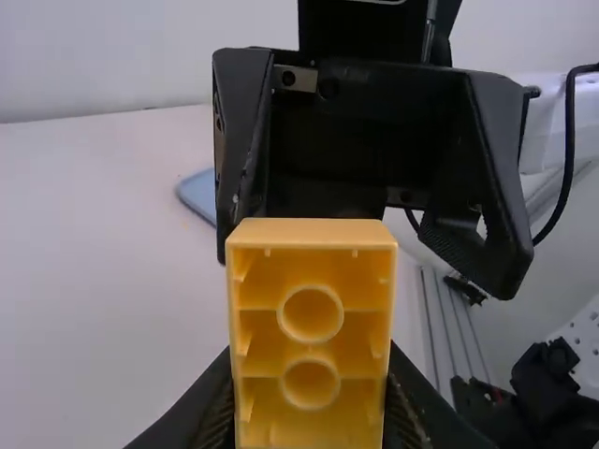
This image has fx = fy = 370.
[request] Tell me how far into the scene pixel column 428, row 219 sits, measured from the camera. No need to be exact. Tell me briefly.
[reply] Roughly 145 mm from the viewpoint.
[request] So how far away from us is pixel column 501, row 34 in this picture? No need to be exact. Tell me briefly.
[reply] Pixel column 501, row 34 sits about 765 mm away.
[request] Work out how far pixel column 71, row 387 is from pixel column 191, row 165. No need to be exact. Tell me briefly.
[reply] Roughly 428 mm in a straight line.
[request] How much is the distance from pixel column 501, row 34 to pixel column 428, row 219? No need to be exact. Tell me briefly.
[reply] Straight line: 825 mm.
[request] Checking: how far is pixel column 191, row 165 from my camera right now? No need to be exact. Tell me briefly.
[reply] 632 mm, roughly.
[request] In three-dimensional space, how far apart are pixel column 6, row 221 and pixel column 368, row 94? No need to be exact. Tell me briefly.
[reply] I'd say 374 mm.
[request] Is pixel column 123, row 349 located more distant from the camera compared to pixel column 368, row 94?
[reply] Yes.
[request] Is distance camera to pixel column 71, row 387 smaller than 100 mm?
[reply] No.
